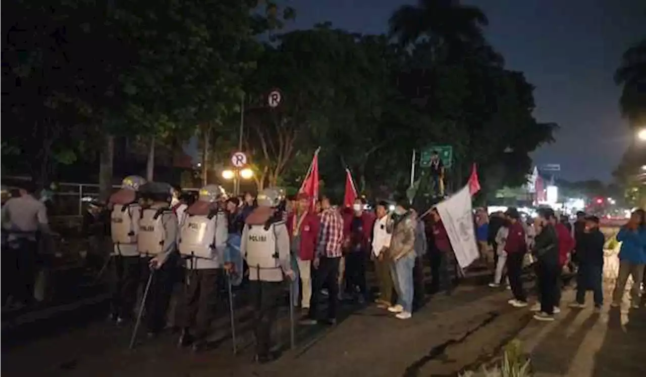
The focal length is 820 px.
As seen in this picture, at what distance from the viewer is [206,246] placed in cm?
965

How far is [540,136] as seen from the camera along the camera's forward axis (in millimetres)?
52094

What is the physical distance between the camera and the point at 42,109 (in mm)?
13844

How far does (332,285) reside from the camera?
480 inches

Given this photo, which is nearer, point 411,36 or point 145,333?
point 145,333

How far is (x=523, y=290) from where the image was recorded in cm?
1627

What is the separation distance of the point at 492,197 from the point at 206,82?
4243cm

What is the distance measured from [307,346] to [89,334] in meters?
2.84

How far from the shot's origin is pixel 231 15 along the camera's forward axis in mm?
16562

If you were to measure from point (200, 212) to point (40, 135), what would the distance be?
258 inches

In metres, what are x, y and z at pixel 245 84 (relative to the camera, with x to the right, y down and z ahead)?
(-2.45, -3.27, 25.72)

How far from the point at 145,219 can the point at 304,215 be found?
2869 millimetres

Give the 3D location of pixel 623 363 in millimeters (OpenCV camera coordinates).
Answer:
(3591, 2087, 9805)

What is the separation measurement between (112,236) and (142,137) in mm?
6781

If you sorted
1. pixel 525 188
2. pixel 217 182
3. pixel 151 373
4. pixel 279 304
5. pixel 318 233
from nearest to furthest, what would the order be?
pixel 151 373, pixel 279 304, pixel 318 233, pixel 217 182, pixel 525 188

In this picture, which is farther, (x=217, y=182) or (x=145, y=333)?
(x=217, y=182)

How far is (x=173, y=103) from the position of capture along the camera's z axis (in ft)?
52.5

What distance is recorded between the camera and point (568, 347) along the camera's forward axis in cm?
1073

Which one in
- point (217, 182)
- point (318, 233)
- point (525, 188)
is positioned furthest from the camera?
point (525, 188)

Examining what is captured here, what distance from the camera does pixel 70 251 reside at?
19.1m

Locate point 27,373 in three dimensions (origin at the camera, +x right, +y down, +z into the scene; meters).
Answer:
(-3.04, 1.90, 8.42)

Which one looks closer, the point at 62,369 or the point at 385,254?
the point at 62,369

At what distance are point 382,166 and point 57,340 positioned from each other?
29392 millimetres
